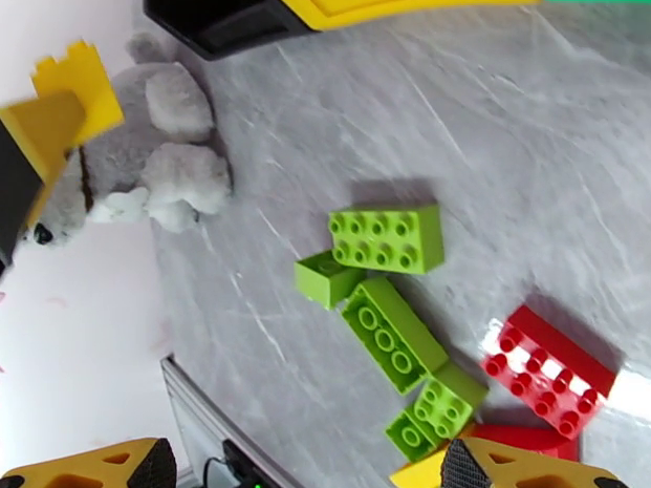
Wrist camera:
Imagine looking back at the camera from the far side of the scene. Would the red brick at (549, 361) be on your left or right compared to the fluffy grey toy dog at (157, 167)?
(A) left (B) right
(A)
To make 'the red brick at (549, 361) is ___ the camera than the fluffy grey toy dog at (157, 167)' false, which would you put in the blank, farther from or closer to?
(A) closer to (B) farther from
(B)
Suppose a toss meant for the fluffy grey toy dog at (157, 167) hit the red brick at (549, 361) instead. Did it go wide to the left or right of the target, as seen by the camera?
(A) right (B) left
(A)
